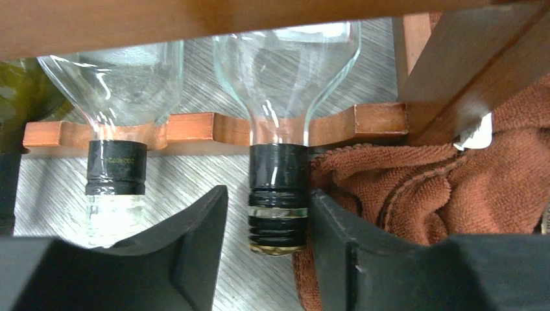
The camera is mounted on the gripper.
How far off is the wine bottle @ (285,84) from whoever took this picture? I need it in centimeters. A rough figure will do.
12 cm
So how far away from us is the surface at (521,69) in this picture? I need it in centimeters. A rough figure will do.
6 cm
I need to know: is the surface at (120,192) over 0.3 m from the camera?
No
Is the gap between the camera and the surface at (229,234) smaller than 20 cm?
Yes
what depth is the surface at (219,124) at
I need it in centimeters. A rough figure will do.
15 cm
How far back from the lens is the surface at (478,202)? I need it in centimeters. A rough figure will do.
12 cm
